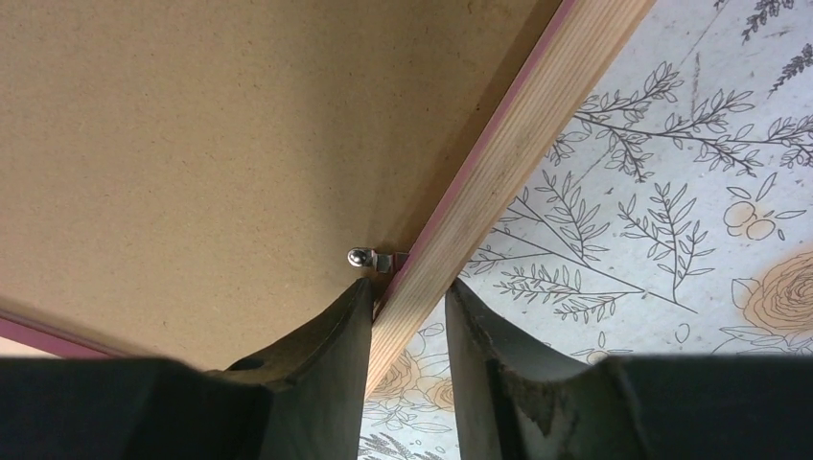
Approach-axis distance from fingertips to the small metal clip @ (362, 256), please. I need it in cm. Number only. 0.7
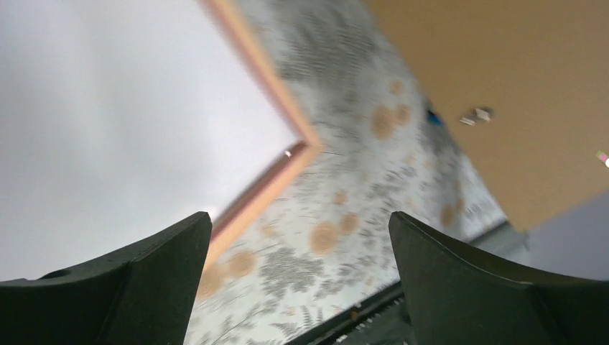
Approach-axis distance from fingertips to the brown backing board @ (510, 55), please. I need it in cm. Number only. 12.5
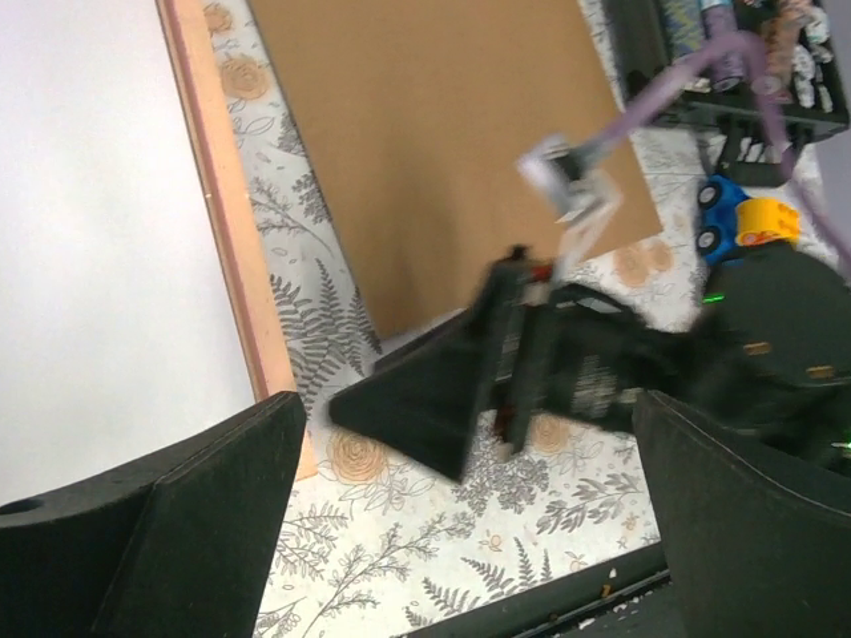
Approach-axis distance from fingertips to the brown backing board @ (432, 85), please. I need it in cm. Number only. 32.5
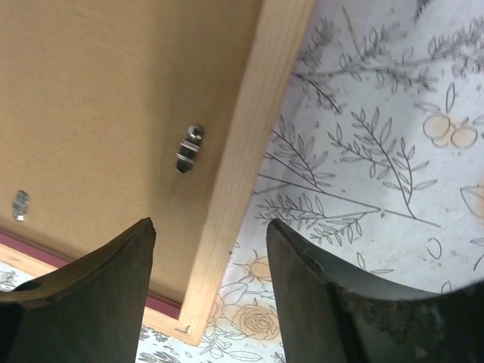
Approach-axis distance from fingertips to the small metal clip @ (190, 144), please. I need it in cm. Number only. 2.5
